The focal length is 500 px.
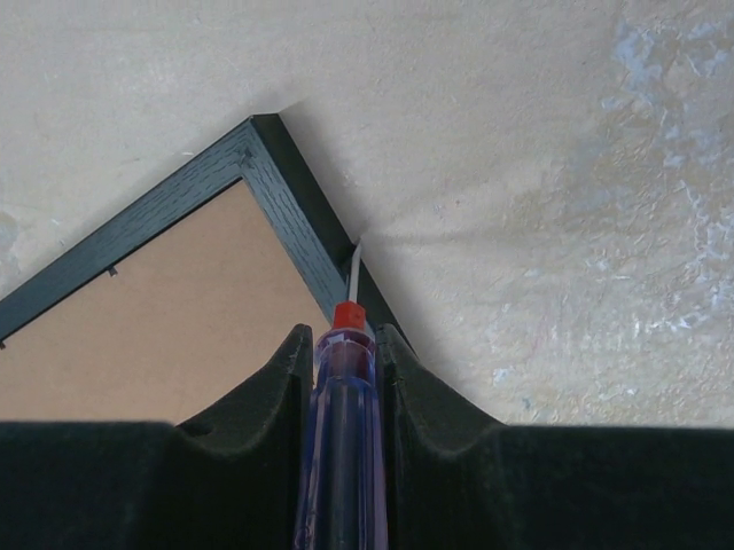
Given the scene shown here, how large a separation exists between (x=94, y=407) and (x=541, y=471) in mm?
322

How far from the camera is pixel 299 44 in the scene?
208mm

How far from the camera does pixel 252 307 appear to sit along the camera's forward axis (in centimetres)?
23.9

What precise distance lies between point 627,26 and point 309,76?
0.396 feet

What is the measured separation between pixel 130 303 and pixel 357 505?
207 mm

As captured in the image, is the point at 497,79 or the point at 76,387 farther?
the point at 76,387

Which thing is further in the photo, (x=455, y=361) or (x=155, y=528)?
(x=455, y=361)

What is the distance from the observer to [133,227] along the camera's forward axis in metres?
0.241

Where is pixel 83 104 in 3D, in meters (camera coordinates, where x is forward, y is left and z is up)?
(0.248, 0.145, 0.087)

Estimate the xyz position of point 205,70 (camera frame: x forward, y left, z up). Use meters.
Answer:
(0.224, 0.073, 0.093)

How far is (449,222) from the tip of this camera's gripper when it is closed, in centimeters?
8.8

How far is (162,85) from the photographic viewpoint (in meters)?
0.232

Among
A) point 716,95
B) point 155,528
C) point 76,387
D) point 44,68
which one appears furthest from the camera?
point 76,387

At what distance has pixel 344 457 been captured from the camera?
10.4 centimetres

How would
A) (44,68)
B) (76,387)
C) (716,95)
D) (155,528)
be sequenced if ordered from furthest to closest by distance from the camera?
(76,387) → (44,68) → (716,95) → (155,528)

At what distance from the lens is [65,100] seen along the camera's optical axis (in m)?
0.250

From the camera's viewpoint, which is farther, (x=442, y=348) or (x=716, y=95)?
(x=442, y=348)

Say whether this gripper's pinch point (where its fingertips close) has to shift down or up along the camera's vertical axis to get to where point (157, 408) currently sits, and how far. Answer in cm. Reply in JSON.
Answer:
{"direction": "down", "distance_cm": 5.9}

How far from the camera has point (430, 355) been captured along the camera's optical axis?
0.781 feet

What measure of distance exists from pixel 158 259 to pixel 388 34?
0.492 feet

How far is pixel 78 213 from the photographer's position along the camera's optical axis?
27.1 centimetres

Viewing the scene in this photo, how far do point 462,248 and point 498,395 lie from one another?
7.3 cm

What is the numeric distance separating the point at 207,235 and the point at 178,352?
0.070m

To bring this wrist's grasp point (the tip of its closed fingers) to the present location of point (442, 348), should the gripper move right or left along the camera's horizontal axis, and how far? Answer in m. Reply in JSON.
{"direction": "right", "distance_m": 0.042}

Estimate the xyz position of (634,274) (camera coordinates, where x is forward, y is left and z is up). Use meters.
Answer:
(0.201, -0.106, 0.000)

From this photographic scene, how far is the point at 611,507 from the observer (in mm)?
31

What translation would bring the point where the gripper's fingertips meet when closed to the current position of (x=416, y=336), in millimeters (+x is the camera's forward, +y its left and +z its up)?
(87, -30, -11)
